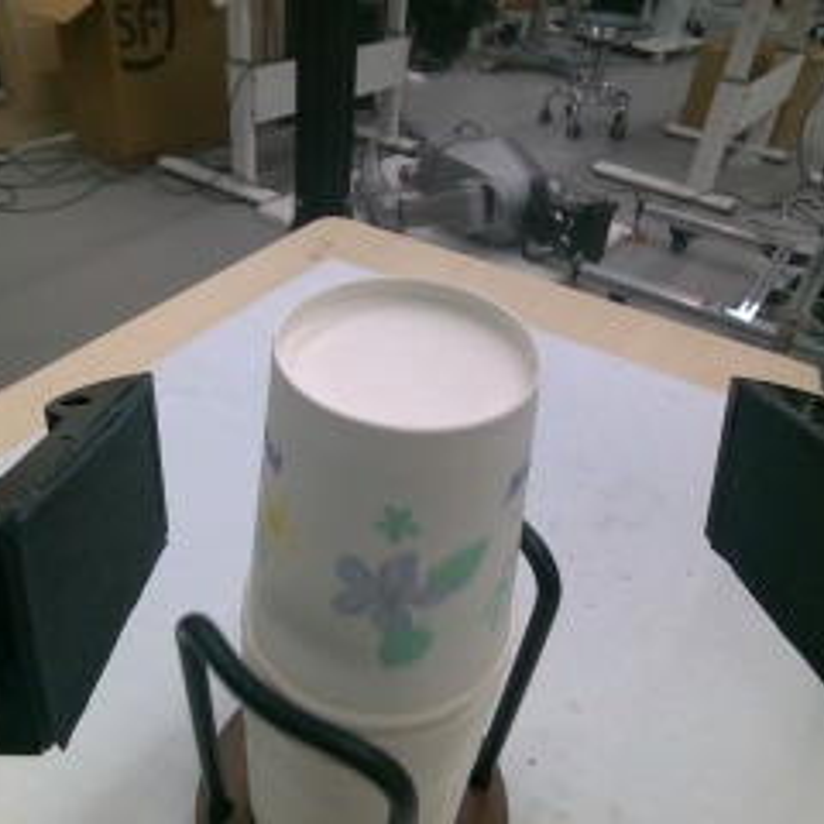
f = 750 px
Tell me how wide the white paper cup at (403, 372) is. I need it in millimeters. 54 millimetres.
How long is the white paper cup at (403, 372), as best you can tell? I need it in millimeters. 98 millimetres.
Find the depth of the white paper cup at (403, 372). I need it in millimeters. 155 millimetres.
